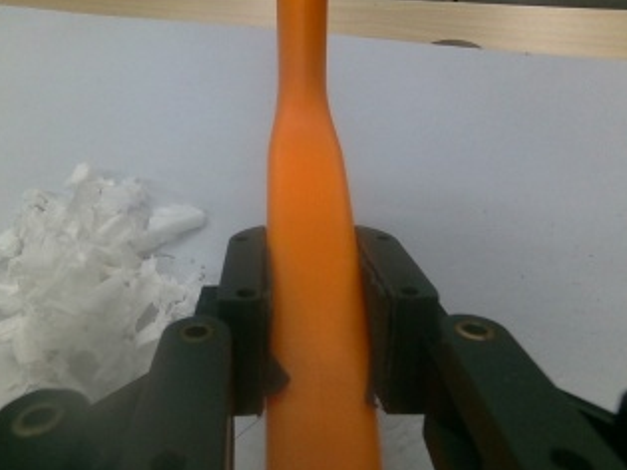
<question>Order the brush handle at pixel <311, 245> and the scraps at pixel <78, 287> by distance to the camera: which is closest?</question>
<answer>the brush handle</answer>
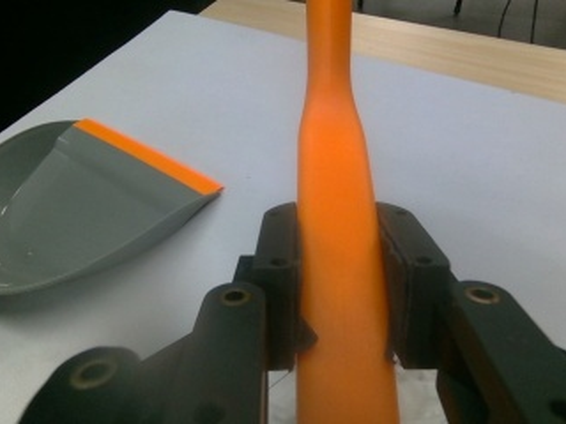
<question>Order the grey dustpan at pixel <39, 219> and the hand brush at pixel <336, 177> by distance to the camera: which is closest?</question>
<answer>the hand brush</answer>
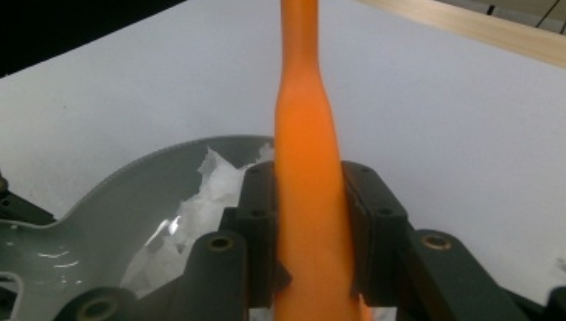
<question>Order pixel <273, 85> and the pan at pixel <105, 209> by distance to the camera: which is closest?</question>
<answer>the pan at pixel <105, 209></answer>
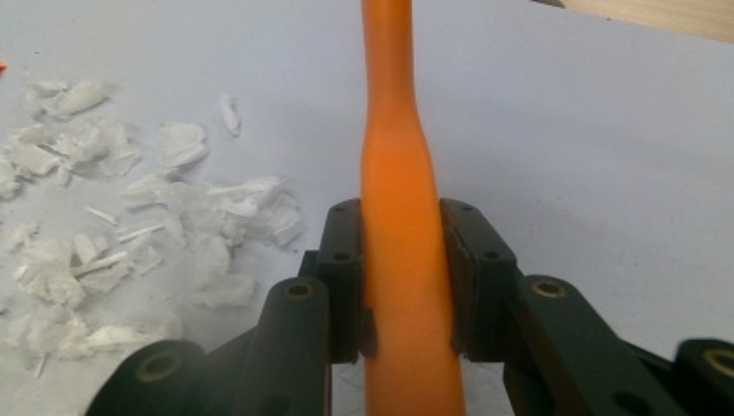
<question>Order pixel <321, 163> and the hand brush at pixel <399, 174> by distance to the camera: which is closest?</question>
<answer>the hand brush at pixel <399, 174></answer>
